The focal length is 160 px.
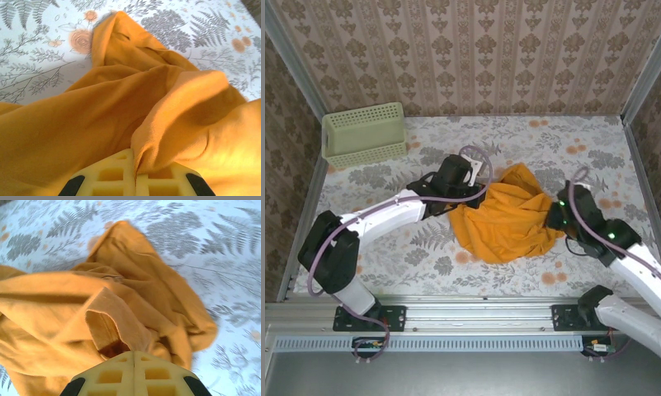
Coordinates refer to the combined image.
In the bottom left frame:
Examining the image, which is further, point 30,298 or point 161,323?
point 161,323

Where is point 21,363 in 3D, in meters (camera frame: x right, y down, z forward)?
(-0.130, 0.077, 0.185)

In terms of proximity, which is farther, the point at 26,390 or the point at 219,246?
the point at 219,246

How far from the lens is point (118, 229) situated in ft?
1.09

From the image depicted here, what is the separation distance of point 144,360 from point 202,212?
1.088ft

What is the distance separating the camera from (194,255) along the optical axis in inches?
11.44

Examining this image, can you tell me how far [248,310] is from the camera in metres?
0.24

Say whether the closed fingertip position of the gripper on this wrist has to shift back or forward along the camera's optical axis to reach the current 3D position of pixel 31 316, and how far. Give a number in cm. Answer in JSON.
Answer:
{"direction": "forward", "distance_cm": 7.3}

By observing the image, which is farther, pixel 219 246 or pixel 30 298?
pixel 219 246

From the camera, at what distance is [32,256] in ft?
1.38

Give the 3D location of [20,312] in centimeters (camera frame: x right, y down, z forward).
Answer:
(-11.8, 1.6, 16.8)

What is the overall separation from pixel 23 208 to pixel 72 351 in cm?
55.8

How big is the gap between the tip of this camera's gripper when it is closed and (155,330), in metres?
0.14

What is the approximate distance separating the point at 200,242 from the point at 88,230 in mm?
257

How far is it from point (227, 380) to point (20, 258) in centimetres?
54.0

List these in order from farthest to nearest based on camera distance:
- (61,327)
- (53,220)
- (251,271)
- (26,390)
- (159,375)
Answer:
(53,220), (251,271), (26,390), (61,327), (159,375)

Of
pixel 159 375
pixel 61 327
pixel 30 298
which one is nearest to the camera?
pixel 159 375

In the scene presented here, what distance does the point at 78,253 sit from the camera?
14.80 inches

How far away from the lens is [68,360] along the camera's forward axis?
0.17m

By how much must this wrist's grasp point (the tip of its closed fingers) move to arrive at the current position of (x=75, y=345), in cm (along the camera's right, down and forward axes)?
(-5.4, 0.9, 5.5)

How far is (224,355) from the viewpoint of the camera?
0.23 meters

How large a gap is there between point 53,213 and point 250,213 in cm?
47.3

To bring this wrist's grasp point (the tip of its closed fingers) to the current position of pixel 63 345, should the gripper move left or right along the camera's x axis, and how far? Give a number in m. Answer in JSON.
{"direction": "left", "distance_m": 0.065}

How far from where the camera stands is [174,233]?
0.32 m

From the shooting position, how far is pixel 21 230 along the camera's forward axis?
46.7 cm

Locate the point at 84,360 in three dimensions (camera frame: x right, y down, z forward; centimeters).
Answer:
(-4.4, 5.8, 14.8)
